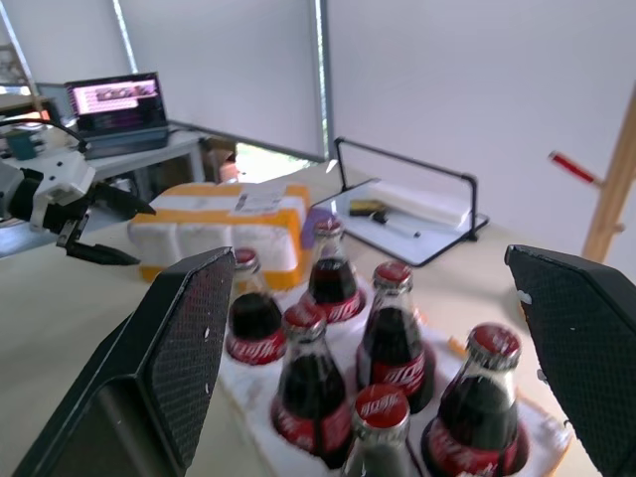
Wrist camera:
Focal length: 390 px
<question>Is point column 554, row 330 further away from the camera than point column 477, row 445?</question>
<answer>No.</answer>
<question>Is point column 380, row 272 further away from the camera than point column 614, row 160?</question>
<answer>No.</answer>
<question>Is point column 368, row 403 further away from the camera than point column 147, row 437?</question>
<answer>Yes.</answer>
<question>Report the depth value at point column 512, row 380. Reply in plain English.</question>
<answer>The estimated depth of point column 512, row 380 from the camera is 22.9cm.</answer>
